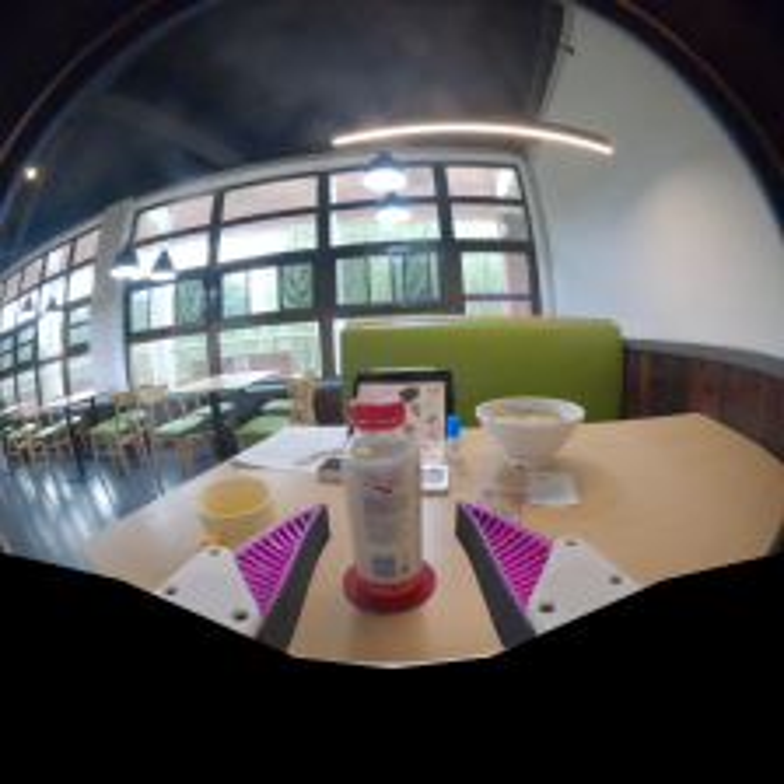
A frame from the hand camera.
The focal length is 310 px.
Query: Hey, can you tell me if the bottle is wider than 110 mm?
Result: nope
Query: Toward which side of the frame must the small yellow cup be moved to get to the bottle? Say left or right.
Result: right
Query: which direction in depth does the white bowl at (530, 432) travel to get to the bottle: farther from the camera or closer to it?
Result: closer
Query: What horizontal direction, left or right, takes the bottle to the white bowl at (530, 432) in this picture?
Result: right
